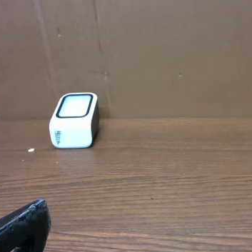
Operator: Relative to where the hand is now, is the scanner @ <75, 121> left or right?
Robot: Left.
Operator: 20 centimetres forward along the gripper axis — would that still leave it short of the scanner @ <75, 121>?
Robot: Yes.
